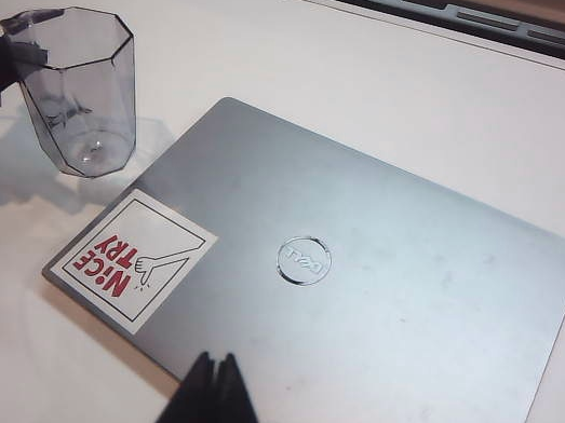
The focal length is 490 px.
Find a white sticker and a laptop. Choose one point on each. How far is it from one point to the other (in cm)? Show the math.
White sticker: pixel (126, 264), depth ≈ 36.7 cm
Laptop: pixel (386, 308), depth ≈ 32.9 cm
Difference across the image ≈ 18.5 cm
Depth difference = 36.7 − 32.9 = 3.8 cm
Total distance = √(difference across the image² + depth difference²) = √(18.5² + 3.8²) = 18.9 cm
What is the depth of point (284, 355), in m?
0.315
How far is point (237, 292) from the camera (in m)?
0.344
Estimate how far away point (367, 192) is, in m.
0.389
